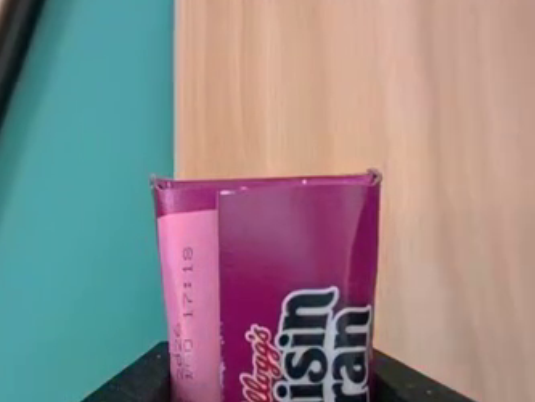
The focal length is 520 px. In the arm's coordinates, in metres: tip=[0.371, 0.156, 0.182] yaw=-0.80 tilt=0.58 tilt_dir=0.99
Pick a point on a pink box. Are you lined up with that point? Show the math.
Pink box: at (270, 373)
Going straight down, the gripper lands at: (265, 364)
Gap right in the picture ~ 0.003 m
Gap up in the picture ~ -0.003 m
Picture right, in the arm's axes = (cos(yaw), sin(yaw)) = (cos(-0.80), sin(-0.80)) = (0.697, -0.717)
Picture up, in the arm's axes = (-sin(yaw), cos(yaw)) = (0.717, 0.697)
Move = gap right * picture right + gap up * picture up = 0.003 * (0.697, -0.717) + (-0.003) * (0.717, 0.697) = (0.000, -0.004) m
Target = tip + move = (0.371, 0.156) + (0.000, -0.004) = (0.371, 0.152) m
Distance to move = sqrt(0.000**2 + (-0.004)**2) = 0.004 m
Lined up (within 0.02 m)? 0.004 < 0.02, so yes
